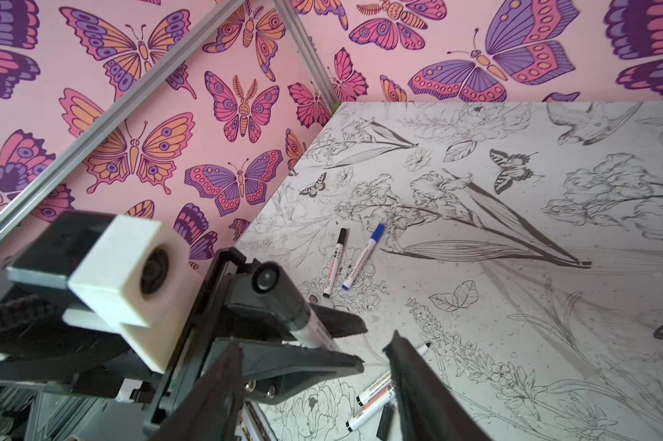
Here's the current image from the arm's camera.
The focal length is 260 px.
Operator: To make the black cap seen at <386, 418> as far from the camera as the pen seen at <373, 240>, which way would the black cap seen at <386, 418> need to move, toward the camera or away from the camera?
Robot: away from the camera
Operator: Would moving the gripper right in the camera's view bring it closer to the black cap seen at <386, 418>?
Robot: yes
Operator: Does the black cap seen at <386, 418> fail to be nearer the camera than the pen seen at <373, 240>?
Robot: no
Operator: If you push the black cap seen at <386, 418> sideways from its right side, as seen from the camera, does it move toward the gripper or away from the gripper?
Robot: toward the gripper
